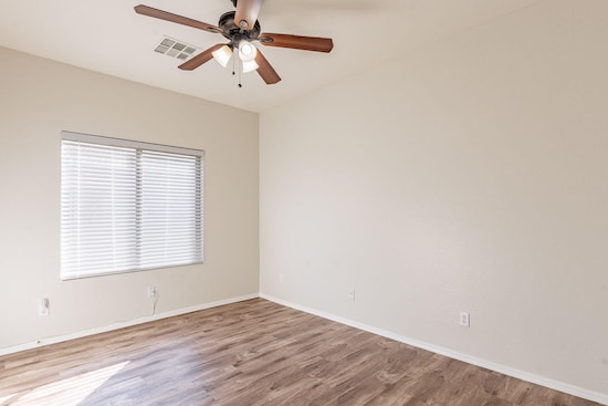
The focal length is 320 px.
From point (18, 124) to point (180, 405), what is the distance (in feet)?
9.82

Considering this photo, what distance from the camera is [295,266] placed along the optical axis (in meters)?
4.38

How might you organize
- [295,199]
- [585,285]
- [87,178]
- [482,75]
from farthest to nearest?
[295,199] → [87,178] → [482,75] → [585,285]

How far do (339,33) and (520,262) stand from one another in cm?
240

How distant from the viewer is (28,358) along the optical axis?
9.28 feet

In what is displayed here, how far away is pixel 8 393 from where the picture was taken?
2281 millimetres

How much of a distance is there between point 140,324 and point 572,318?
411 cm

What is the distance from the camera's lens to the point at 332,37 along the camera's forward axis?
287cm

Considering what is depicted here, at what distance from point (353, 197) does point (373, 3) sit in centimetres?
190

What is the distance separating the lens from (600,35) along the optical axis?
7.16 feet

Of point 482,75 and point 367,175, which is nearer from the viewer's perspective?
point 482,75

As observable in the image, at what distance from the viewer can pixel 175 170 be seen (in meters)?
4.14

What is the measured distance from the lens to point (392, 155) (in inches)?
131

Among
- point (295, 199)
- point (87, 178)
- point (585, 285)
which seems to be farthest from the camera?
point (295, 199)

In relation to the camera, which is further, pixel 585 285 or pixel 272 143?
pixel 272 143

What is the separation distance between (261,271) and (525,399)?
3515mm

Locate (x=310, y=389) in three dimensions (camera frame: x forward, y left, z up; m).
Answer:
(2.31, -0.04, -1.37)

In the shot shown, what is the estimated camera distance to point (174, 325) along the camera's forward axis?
365cm

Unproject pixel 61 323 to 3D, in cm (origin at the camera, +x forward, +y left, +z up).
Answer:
(321, 247, -123)

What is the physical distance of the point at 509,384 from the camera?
7.80 ft

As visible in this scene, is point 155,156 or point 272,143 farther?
point 272,143

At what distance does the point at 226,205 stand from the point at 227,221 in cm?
24

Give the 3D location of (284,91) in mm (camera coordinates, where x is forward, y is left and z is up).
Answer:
(4118, 249, 1427)
